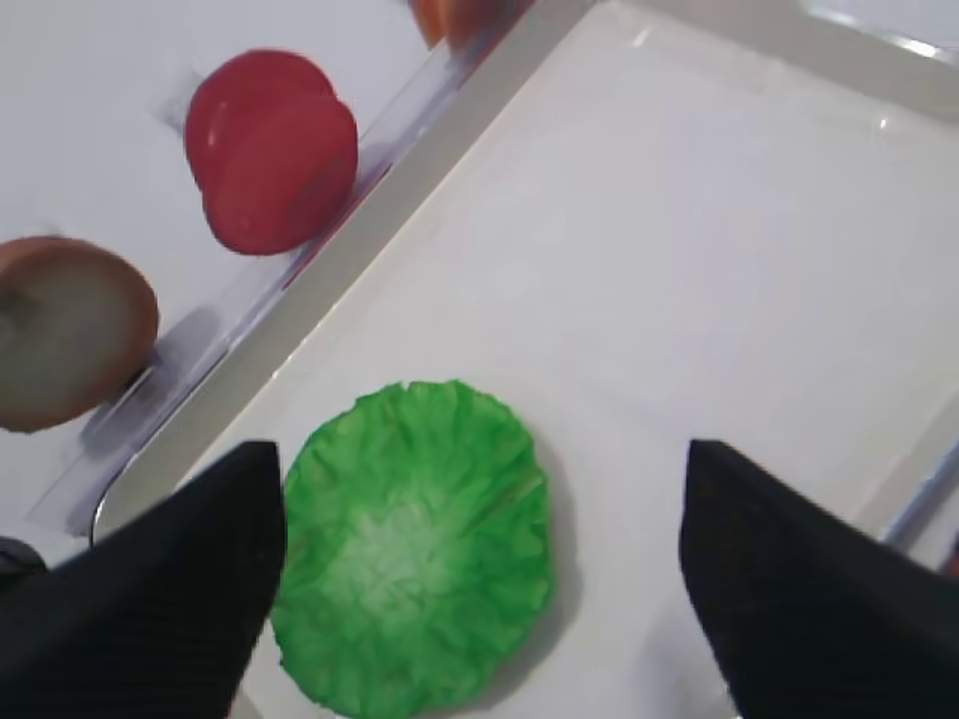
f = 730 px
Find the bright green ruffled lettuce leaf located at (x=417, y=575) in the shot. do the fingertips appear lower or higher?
The fingertips are higher in the shot.

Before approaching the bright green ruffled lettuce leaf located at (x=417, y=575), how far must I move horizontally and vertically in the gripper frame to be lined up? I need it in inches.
Go 0.9 inches left and 4.5 inches down.

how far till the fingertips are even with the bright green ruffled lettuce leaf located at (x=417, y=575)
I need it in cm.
I'd say 11.6 centimetres.

